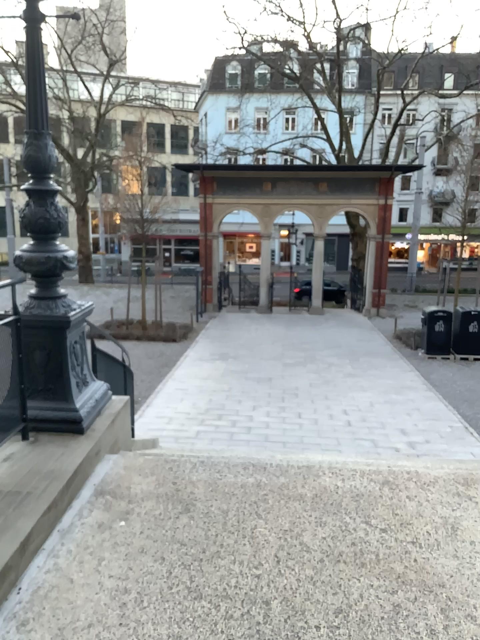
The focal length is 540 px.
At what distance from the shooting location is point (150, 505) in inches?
114

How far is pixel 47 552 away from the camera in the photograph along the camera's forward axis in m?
2.49

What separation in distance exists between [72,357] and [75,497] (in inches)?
38.8

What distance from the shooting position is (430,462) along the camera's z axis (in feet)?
11.4

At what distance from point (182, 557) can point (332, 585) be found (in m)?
0.68

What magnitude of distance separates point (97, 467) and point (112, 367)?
61.2 inches

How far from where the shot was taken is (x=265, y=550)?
2539 millimetres

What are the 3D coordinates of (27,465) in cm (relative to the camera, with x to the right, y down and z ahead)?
(-118, 84, 298)

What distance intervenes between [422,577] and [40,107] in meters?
3.31

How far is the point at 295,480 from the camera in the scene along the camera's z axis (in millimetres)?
3197

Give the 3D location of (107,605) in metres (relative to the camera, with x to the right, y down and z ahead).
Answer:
(-0.53, 1.19, 2.18)

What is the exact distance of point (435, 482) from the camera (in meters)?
3.20

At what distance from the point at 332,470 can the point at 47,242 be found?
2.30 meters

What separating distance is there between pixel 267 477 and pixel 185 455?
584mm

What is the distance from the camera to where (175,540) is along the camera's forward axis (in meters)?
2.60

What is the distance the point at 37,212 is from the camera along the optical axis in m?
3.38

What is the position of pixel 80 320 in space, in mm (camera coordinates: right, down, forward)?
(-1086, 48, 3662)

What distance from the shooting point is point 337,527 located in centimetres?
273
